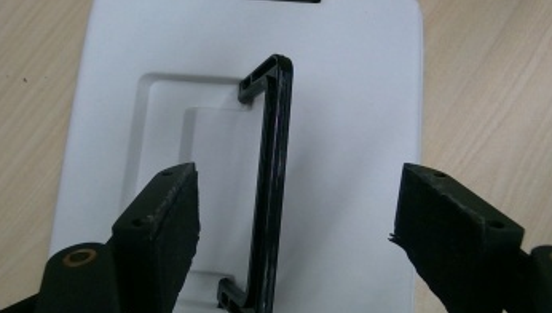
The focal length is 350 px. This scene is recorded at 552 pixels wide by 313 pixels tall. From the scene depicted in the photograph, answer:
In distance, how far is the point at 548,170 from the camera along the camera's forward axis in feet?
0.630

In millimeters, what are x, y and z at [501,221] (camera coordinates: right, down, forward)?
(46, 13, 70)

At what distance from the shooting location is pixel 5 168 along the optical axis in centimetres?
19.5

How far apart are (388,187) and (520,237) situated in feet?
0.330

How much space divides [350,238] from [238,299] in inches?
2.37

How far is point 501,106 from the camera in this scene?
0.198 metres

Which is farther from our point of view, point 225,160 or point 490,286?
point 225,160

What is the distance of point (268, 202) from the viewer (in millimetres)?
124

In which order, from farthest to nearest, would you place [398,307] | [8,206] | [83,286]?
[8,206]
[398,307]
[83,286]

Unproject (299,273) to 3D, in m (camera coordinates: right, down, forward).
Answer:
(0.011, 0.055, 0.162)

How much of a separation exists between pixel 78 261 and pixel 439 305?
0.181 metres

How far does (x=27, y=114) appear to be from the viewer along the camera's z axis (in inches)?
7.86

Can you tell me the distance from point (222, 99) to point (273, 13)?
0.052m

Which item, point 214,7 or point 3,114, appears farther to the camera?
point 3,114

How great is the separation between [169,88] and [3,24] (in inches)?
4.95

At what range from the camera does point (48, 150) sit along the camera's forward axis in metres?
0.196

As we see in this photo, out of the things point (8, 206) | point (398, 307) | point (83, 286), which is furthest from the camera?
point (8, 206)

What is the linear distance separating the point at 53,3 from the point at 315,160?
0.187 m

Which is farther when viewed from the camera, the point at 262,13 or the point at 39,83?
the point at 39,83

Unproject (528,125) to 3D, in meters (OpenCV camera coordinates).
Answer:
(0.141, -0.017, 0.196)

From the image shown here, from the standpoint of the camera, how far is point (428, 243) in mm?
86

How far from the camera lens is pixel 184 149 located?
0.172 meters

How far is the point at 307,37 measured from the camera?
0.178 m
